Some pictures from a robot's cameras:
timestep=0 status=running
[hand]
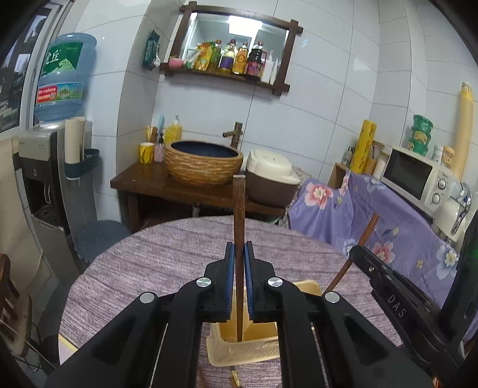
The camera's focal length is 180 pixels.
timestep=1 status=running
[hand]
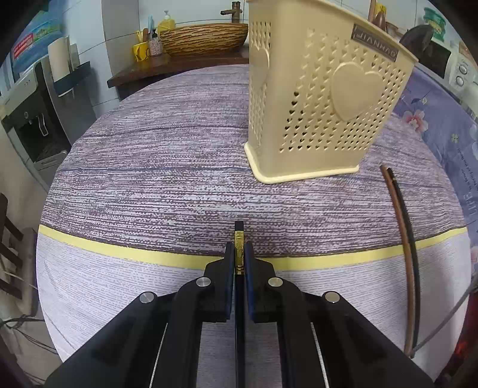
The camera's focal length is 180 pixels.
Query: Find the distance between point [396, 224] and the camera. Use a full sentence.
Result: From the viewpoint of this photo, point [396, 224] is 0.146 m away.
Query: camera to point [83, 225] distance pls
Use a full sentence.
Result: Point [83, 225] has a depth from the camera of 0.133 m.
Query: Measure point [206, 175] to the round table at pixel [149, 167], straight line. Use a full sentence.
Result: Point [206, 175] and the round table at pixel [149, 167] are 0.066 m apart.
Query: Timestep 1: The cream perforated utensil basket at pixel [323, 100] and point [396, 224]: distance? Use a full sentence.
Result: Point [396, 224] lies at a distance from the cream perforated utensil basket at pixel [323, 100] of about 0.156 m.
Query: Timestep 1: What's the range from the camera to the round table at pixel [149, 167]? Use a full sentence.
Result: Relative to the camera, the round table at pixel [149, 167] sits at a depth of 0.177 m.
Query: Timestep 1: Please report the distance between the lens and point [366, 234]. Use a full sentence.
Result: The estimated depth of point [366, 234] from the camera is 0.140 m.
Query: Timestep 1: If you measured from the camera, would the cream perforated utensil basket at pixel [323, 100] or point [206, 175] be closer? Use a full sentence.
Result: Depth-wise, of the cream perforated utensil basket at pixel [323, 100] and point [206, 175], the nearer is the cream perforated utensil basket at pixel [323, 100].
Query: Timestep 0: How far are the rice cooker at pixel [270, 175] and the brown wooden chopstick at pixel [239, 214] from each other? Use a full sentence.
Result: In the real scene, the rice cooker at pixel [270, 175] and the brown wooden chopstick at pixel [239, 214] are separated by 0.596 m, point to point.
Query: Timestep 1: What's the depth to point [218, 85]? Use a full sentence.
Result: The distance from the camera to point [218, 85] is 0.304 m.
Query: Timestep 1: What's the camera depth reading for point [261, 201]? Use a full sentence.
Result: In camera coordinates, point [261, 201] has a depth of 0.157 m.
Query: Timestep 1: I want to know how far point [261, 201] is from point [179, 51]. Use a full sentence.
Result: As the crow flies, point [261, 201] to point [179, 51] is 0.724 m.
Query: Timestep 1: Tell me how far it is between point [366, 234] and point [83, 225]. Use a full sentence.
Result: Between point [366, 234] and point [83, 225], the distance is 0.275 m.
